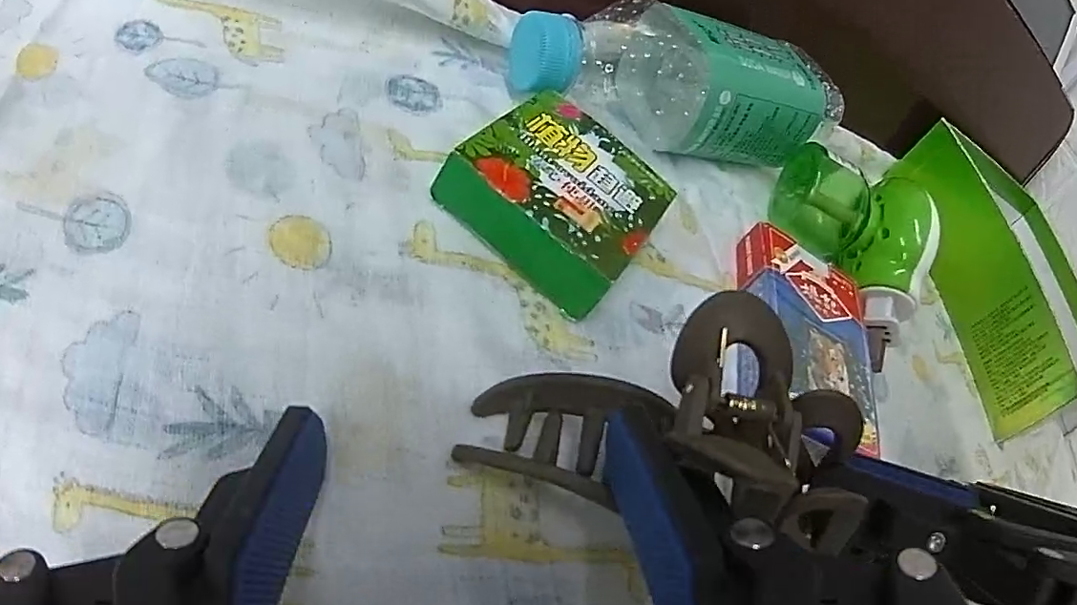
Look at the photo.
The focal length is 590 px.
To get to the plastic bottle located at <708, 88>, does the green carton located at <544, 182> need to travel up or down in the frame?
up
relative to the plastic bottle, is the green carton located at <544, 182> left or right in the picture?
left
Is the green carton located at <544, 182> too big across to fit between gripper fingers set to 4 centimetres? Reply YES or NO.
YES
